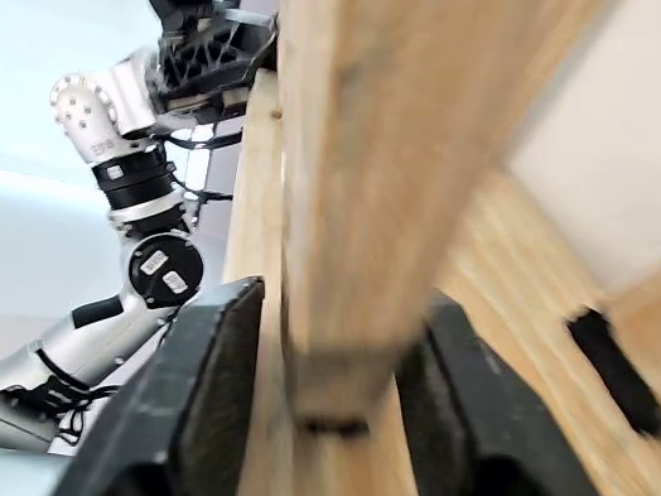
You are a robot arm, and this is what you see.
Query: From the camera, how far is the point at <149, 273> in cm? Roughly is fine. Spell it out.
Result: thirty-three centimetres
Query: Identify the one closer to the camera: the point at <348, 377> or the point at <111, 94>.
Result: the point at <348, 377>
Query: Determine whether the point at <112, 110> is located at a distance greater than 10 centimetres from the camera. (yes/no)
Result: yes
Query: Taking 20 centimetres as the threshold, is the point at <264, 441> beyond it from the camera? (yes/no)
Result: no
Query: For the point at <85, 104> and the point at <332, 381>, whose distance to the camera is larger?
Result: the point at <85, 104>
